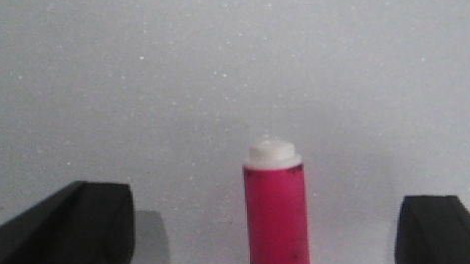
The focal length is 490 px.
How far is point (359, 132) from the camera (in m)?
0.134
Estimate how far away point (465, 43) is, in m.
0.133
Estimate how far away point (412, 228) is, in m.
0.100
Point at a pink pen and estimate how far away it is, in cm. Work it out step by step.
Pixel: (273, 169)
Edge pixels: (251, 259), (308, 255)
Apparent size = sqrt((308 - 251)^2 + (259 - 255)^2) = 57 px
Actual size ≈ 1.5 cm
Distance = focal length * actual size / apparent size = 490 * 1.5 / 57 = 12.9 cm
